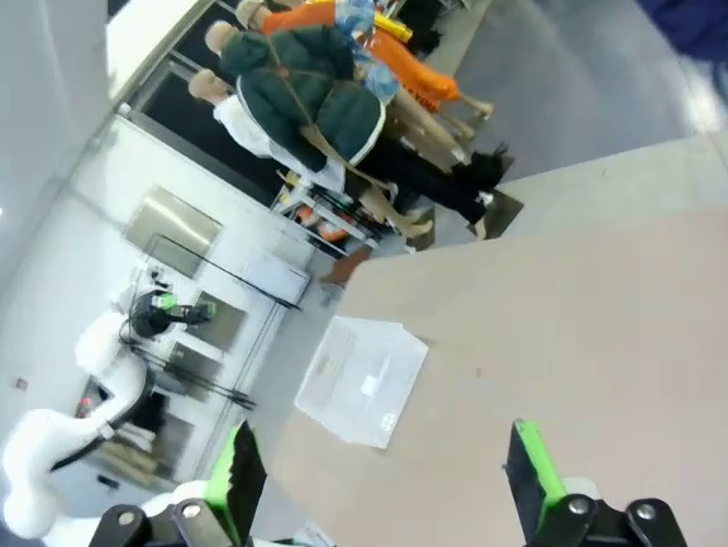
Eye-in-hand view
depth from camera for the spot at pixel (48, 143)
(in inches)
Roughly 103.6in from the viewpoint.
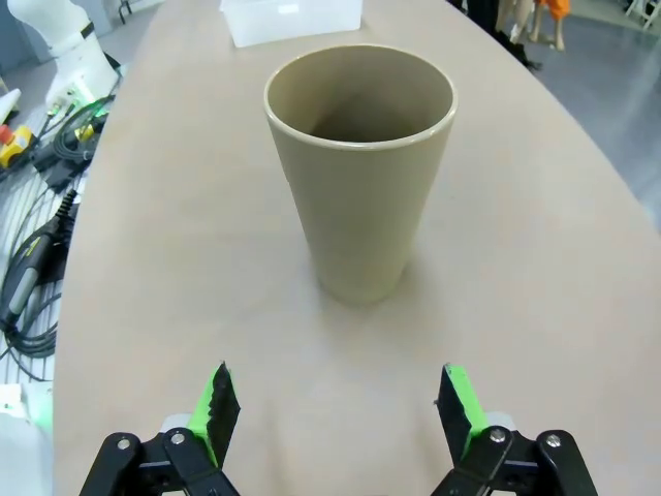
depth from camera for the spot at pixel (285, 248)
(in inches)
Roughly 11.8in from the viewpoint.
